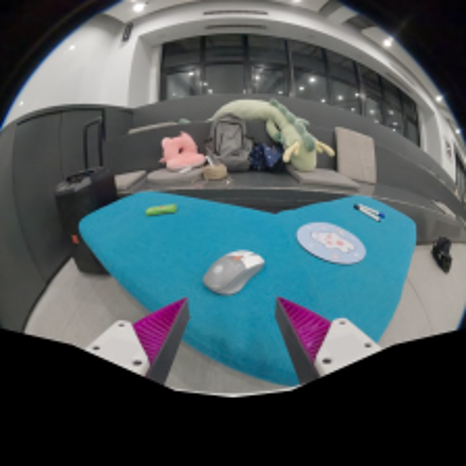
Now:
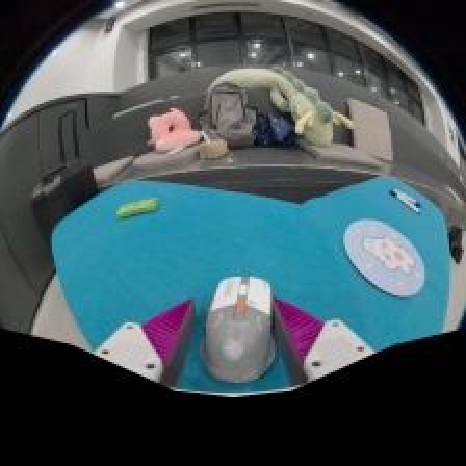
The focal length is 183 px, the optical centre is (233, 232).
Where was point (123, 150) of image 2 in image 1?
[137, 164]
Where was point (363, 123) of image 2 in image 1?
[347, 149]
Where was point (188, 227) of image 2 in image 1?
[198, 222]
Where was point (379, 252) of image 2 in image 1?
[322, 239]
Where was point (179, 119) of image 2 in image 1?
[188, 143]
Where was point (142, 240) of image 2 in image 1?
[168, 228]
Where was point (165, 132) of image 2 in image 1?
[175, 153]
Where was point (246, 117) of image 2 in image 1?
[244, 145]
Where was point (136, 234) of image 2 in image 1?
[162, 224]
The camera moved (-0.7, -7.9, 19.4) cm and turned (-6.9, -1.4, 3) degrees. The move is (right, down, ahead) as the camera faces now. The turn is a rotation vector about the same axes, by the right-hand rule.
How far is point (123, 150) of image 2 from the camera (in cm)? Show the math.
Same point in image 1: (137, 164)
Lens distortion: too large to triangulate
Depth by eye ~ 111.4 cm
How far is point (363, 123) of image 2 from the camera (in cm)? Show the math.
Same point in image 1: (347, 149)
Lens distortion: too large to triangulate
Depth by eye ~ 90.0 cm
